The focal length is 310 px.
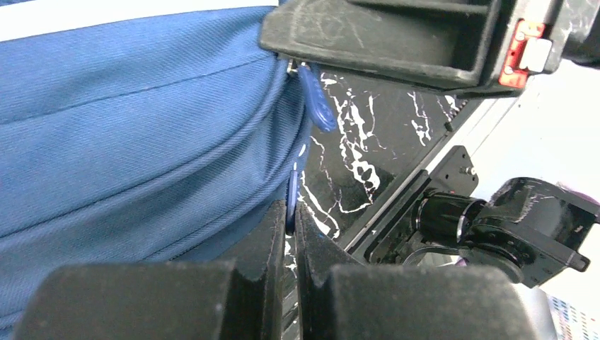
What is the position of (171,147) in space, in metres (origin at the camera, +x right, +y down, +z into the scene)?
(-0.042, -0.009, 0.104)

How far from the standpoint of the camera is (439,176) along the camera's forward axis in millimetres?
375

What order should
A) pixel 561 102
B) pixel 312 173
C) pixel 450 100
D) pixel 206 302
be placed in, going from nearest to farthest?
pixel 206 302 → pixel 312 173 → pixel 450 100 → pixel 561 102

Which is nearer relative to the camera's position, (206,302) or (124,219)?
(206,302)

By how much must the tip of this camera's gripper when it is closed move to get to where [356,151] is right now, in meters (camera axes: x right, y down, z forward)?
(0.067, -0.040, 0.169)

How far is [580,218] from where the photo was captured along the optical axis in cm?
24.0

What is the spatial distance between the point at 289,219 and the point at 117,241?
0.064 meters

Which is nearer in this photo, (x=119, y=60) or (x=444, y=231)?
(x=119, y=60)

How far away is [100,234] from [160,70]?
5.8 centimetres

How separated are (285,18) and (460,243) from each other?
0.273m

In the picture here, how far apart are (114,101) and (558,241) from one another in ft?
0.998

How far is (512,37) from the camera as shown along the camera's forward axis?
0.094 metres

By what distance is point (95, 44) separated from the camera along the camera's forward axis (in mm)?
92

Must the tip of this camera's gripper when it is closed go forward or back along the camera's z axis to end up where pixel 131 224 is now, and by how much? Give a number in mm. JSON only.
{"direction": "back", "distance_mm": 44}

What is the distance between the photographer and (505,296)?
0.032 m

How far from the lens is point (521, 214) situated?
25.0 centimetres

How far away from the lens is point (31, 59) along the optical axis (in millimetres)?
86

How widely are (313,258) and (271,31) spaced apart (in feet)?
0.296

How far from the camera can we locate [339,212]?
1.035 feet

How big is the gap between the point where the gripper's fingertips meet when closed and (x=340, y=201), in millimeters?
172

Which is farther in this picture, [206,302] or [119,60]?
[119,60]

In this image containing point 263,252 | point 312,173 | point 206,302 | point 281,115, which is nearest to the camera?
point 206,302

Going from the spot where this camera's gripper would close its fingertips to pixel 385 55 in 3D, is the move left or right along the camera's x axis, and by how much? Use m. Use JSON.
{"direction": "right", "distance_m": 0.037}

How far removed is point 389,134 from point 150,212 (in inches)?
11.19

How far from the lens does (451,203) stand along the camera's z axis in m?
0.329

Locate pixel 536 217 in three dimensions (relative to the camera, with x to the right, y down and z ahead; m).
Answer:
(0.198, 0.036, 0.246)

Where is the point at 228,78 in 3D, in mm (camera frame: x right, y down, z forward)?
(-25, -35, 114)
